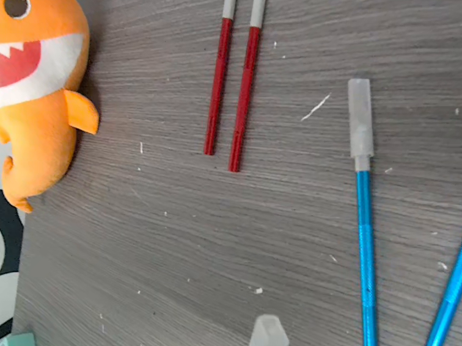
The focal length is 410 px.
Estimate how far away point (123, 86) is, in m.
0.41
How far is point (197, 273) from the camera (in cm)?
31.7
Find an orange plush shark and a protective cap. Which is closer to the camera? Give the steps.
Orange plush shark: at (24, 19), depth ≈ 37.4 cm
Protective cap: at (358, 85), depth ≈ 22.9 cm
Comparison: 22.9 < 37.4
Closer to the camera: protective cap
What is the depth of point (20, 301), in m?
0.54
